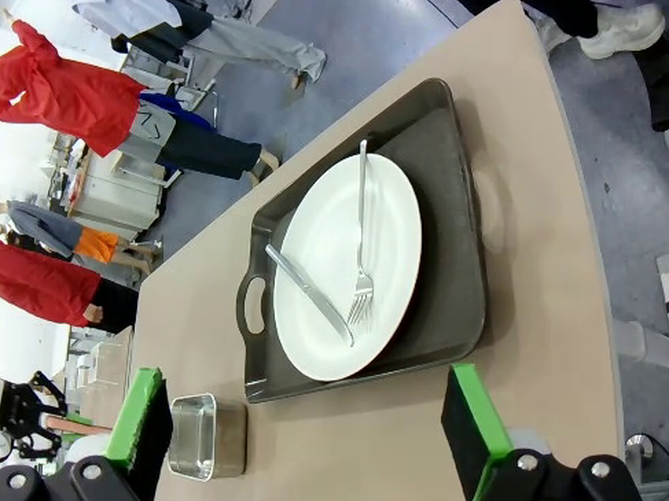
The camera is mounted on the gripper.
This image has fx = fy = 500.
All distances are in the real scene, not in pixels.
distance between pixel (316, 77) and pixel (88, 177) = 2548 millimetres
pixel (168, 218) range from camera = 4427 millimetres
pixel (316, 77) or pixel (193, 465) farther away = Pixel (316, 77)
pixel (88, 177) rearward offset from pixel (175, 323) = 3018 millimetres
pixel (565, 435) camera distance = 317 millimetres
line length pixel (168, 218) to pixel (565, 435) = 4471 millimetres
camera range to pixel (182, 413) = 763 millimetres
